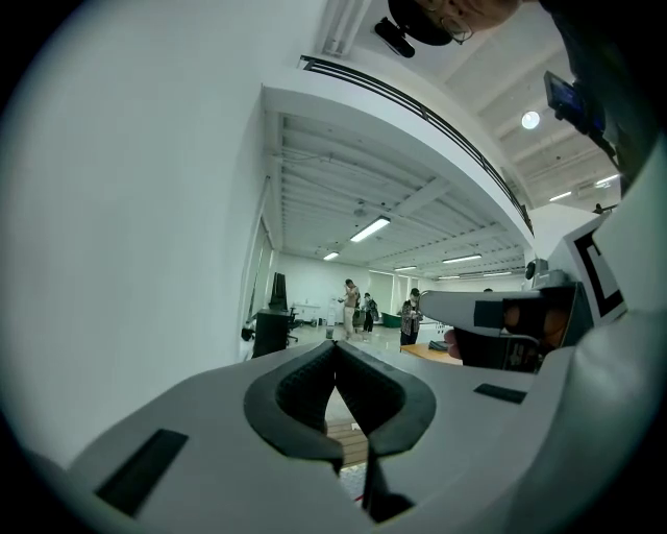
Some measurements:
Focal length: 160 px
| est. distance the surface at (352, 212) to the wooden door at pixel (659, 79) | No wooden door in view |
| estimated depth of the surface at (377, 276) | 5.76 m |
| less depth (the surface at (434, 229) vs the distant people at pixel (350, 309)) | The surface at (434, 229) |
